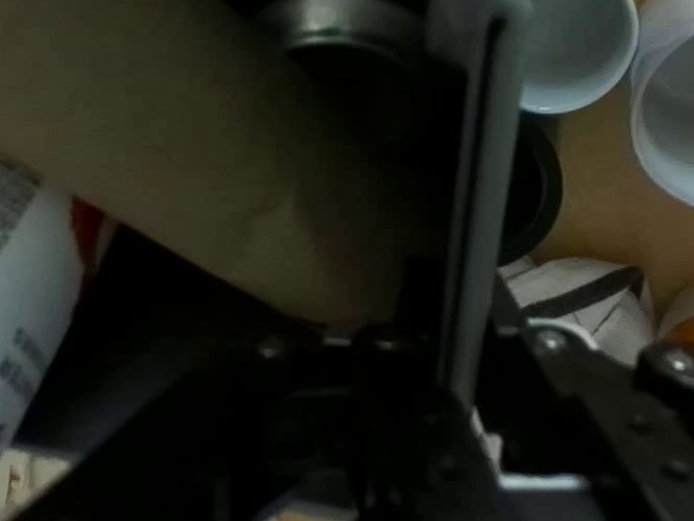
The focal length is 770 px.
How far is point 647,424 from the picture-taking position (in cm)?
10.1

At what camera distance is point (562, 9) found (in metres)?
0.390

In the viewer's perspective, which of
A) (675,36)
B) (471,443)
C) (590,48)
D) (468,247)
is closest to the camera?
(471,443)

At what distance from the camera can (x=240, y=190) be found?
14.8 cm

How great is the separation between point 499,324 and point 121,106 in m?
0.076

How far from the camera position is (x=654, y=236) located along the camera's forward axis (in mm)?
492

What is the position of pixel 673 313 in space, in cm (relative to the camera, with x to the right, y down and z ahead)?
(19.8, 3.2, 48.4)

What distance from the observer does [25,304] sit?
0.149 metres

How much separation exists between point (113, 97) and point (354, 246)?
2.36 inches

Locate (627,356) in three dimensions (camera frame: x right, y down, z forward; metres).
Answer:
(0.176, 0.060, 0.501)

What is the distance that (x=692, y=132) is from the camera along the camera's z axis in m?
0.402

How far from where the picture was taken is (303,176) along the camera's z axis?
0.154 meters

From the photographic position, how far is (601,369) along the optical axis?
12.3 cm

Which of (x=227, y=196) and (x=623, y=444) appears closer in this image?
(x=623, y=444)

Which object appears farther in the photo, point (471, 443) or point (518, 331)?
point (518, 331)

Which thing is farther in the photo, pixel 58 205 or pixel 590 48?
pixel 590 48

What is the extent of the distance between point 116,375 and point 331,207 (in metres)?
0.079

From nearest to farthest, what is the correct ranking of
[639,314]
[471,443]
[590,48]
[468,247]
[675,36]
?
[471,443] → [468,247] → [675,36] → [590,48] → [639,314]

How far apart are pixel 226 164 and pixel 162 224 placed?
18 mm

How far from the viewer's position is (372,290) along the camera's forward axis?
0.554 feet

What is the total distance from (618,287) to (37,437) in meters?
0.386

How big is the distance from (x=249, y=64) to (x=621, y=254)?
40.8 centimetres

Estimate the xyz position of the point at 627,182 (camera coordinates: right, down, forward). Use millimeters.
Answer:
(169, -48, 477)
